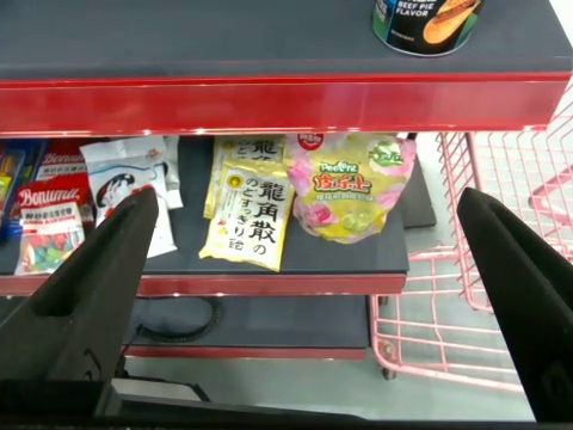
> depth from camera for the spot at <162, 370>
about 1034 millimeters
> I want to know how far the spot at <210, 124> is from the camera.
about 268 millimeters
> Report the depth value at the spot at <342, 391>.
about 1020 millimeters
